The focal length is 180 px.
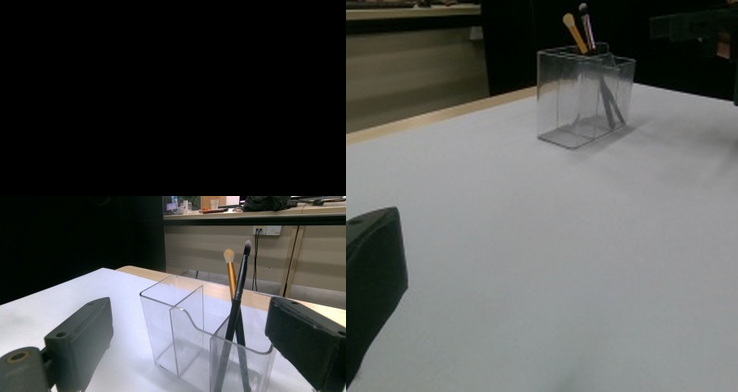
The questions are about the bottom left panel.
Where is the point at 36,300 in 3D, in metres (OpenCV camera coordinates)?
(-0.340, 0.016, 0.439)

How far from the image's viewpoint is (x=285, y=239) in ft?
3.874

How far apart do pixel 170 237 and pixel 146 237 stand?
0.384 metres

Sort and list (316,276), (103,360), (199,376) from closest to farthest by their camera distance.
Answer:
1. (199,376)
2. (103,360)
3. (316,276)

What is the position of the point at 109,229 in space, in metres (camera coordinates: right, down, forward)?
(-0.530, -0.537, 1.470)

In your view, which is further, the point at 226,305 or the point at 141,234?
the point at 141,234

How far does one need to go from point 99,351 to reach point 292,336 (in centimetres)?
8.5

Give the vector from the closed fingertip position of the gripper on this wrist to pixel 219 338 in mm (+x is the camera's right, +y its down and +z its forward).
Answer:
(27, 28, 25)

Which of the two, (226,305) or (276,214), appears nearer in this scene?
(226,305)

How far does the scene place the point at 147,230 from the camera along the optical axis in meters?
1.370

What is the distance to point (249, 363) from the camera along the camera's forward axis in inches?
5.12

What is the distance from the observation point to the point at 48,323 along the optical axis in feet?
1.111

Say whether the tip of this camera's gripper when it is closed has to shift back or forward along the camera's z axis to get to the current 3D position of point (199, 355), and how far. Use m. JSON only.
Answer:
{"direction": "forward", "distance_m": 0.050}

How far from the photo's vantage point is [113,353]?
0.251 m

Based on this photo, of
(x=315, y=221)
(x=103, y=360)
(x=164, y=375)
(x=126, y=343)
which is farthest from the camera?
(x=315, y=221)

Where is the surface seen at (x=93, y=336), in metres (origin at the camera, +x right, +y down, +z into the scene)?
(-0.032, 0.017, 0.072)

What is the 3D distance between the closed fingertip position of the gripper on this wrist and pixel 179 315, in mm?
46

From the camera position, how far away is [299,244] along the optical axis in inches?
45.16

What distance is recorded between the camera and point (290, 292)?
1332mm

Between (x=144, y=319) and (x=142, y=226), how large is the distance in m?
1.218

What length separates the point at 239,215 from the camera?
4.010ft

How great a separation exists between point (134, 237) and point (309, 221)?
3.888 ft

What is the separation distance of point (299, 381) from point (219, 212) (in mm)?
1447

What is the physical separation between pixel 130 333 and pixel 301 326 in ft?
0.826

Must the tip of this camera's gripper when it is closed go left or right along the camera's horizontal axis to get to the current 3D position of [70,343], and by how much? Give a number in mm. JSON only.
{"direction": "left", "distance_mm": 43}

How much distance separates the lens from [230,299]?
0.188 m
